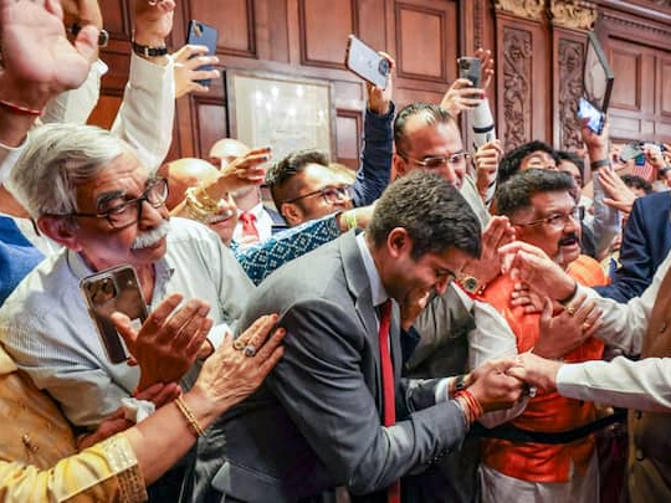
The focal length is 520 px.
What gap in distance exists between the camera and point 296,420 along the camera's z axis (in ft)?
3.63

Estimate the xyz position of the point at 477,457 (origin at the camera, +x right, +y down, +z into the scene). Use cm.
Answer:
(44, 64, 159)

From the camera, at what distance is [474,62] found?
2.21m

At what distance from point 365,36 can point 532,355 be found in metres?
3.48

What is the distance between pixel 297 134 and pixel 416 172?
2.75 metres

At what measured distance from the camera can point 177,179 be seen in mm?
2529

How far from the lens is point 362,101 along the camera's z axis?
4194 millimetres

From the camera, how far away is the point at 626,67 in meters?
5.60

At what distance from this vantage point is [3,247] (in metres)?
1.36

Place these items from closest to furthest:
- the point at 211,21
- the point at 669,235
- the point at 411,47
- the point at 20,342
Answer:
the point at 20,342 < the point at 669,235 < the point at 211,21 < the point at 411,47

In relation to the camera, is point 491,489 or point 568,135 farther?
point 568,135

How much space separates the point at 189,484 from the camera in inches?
50.3

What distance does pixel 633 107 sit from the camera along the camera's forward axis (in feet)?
18.8

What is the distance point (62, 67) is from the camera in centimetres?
90

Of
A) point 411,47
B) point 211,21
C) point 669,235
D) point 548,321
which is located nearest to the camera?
point 548,321

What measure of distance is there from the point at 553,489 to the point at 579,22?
5.08 metres

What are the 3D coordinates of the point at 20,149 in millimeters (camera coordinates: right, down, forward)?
(-535, -173, 914)

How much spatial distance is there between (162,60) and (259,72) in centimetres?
226

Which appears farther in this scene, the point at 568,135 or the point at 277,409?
the point at 568,135

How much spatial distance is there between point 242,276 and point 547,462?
1012 millimetres

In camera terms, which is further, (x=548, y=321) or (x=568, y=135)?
(x=568, y=135)

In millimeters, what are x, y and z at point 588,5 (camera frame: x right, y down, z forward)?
(2568, -2497, 5109)

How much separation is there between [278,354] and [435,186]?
0.51 m
